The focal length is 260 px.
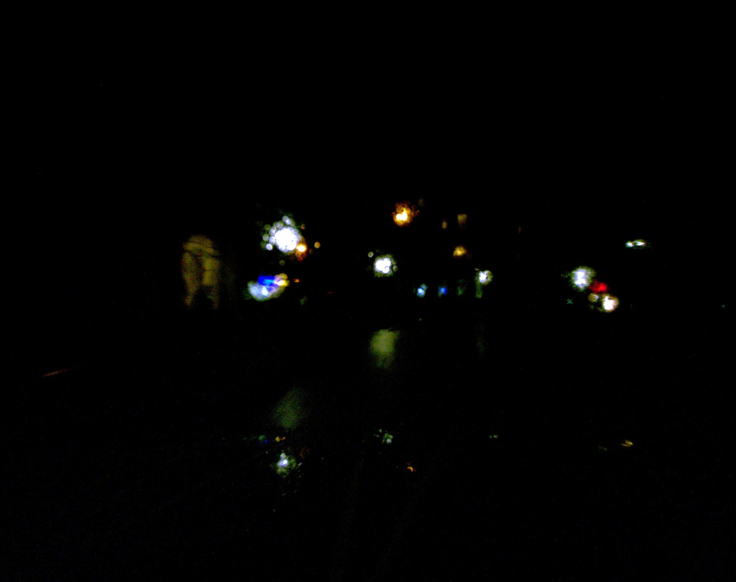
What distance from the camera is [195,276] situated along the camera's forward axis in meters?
14.3

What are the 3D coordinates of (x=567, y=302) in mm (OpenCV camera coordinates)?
(27918, 1243, 36379)

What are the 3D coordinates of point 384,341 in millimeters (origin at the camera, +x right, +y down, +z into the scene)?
(522, 1650, 8948)

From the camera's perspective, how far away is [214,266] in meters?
10.1

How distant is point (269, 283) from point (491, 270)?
25810mm

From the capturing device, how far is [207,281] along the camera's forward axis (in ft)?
39.3

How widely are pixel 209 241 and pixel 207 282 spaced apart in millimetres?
3325

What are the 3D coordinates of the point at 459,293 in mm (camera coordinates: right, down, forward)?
(12821, -64, 36713)

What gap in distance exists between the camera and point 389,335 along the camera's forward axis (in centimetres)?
1025

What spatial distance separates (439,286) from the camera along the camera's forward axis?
95.8ft

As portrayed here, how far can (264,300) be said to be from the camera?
2530 centimetres

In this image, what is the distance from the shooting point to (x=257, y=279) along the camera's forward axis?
77.7ft

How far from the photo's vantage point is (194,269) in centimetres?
1427

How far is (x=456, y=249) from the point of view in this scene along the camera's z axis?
30.4m
